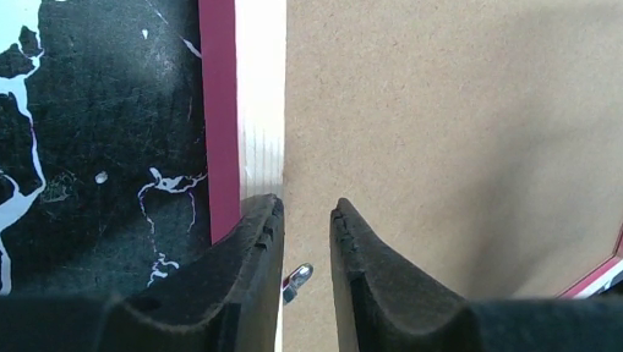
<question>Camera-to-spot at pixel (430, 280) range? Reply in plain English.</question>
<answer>Maybe 3.5 inches.</answer>
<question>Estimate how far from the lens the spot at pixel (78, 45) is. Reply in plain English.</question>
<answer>4.7 inches, roughly.</answer>
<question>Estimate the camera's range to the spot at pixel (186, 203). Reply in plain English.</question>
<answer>About 6.2 inches from the camera.</answer>
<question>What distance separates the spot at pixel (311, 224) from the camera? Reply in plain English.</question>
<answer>Around 7.0 inches.</answer>
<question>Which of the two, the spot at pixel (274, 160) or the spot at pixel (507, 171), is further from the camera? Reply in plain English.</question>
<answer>Farther: the spot at pixel (507, 171)</answer>
